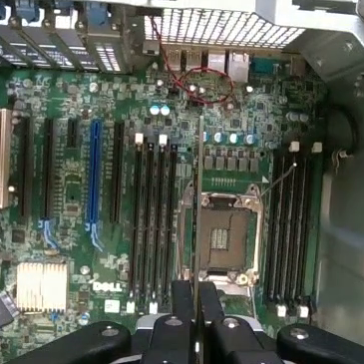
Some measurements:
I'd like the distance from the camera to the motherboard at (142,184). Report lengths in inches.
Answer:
Looks like 13.8 inches.
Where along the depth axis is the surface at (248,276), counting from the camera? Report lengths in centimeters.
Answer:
Roughly 36.6 centimeters from the viewpoint.
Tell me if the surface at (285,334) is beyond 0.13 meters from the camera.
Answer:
no
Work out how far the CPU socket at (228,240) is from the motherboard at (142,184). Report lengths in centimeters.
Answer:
Best guess: 9.4 centimeters.
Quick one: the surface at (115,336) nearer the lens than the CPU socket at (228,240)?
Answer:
yes
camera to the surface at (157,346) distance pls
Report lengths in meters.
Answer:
About 0.095 meters.
